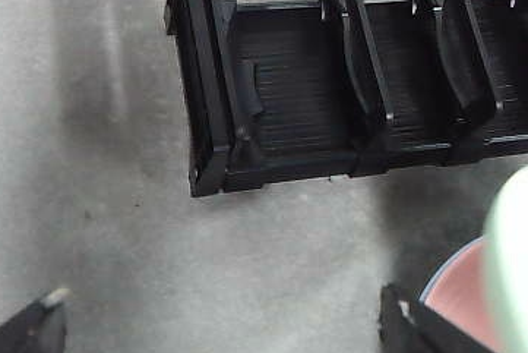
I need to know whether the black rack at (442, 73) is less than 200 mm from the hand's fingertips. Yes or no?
No
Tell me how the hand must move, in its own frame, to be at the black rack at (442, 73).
134 mm right, 30 mm down, 297 mm forward
